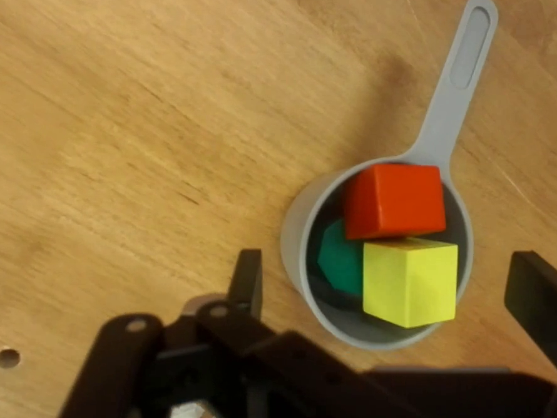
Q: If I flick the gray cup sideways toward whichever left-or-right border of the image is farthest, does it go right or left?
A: Left.
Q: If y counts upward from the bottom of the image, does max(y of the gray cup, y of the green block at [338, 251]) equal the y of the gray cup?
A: No.
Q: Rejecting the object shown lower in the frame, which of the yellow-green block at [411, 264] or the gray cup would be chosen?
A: The yellow-green block.
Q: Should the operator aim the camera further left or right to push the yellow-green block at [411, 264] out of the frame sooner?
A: Left.
